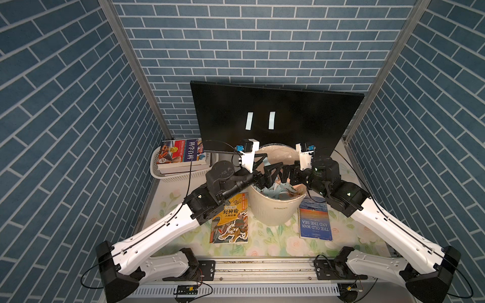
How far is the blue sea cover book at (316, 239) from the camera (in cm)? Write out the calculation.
Physical size ≈ 15.1 cm
Edges: (299, 237), (332, 241)
Apparent size = sqrt((332 - 299)^2 + (241 - 237)^2) = 33 px
Focal length ≈ 190 px
Depth = focal length * physical size / apparent size = 190 * 15.1 / 33 = 86.9 cm
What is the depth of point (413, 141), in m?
0.77
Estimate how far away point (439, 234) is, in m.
0.66
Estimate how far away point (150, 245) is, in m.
0.41
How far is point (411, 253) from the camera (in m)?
0.41
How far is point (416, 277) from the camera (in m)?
0.43
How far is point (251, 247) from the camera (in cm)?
80.9
